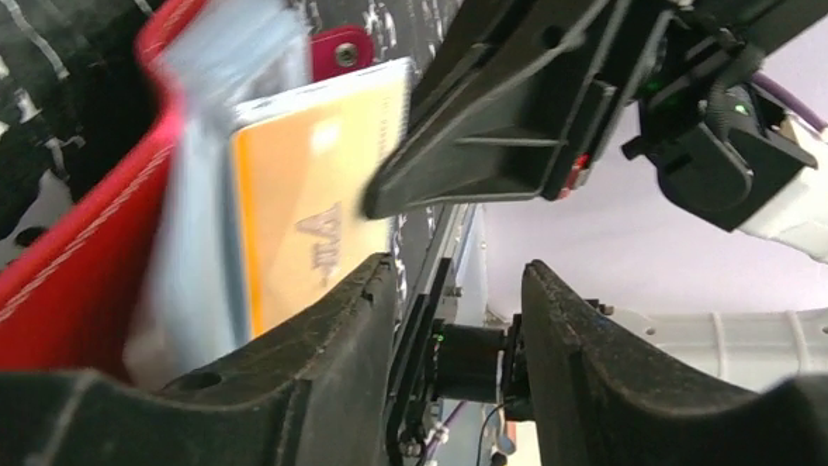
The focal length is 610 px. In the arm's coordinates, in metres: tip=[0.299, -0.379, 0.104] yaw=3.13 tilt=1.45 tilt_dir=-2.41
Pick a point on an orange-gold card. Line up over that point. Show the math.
Orange-gold card: pixel (308, 155)
Where the gripper would land: (260, 260)
Error right in the image ≈ 0.005 m
Error up in the image ≈ 0.027 m
Image right, in the arm's axes = (cos(yaw), sin(yaw)) = (cos(3.13), sin(3.13)) = (-1.000, 0.012)
Image up, in the arm's axes = (-sin(yaw), cos(yaw)) = (-0.012, -1.000)
Move = error right * image right + error up * image up = 0.005 * (-1.000, 0.012) + 0.027 * (-0.012, -1.000) = (-0.005, -0.027) m
New position = tip + move = (0.299, -0.379) + (-0.005, -0.027) = (0.294, -0.406) m
Length of the move = sqrt((-0.005)^2 + (-0.027)^2) = 0.027 m
Lined up before moving (within 0.02 m)? 0.027 >= 0.02, so no
